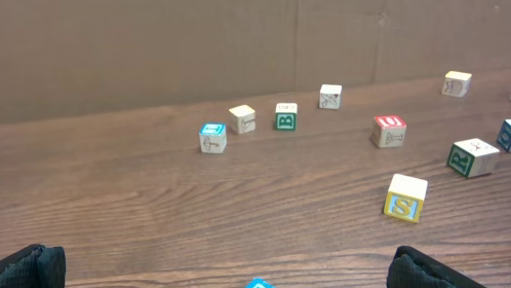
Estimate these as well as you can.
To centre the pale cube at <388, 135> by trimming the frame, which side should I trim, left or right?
Left.
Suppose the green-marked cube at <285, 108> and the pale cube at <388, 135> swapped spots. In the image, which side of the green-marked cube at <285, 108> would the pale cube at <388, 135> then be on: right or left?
Left.
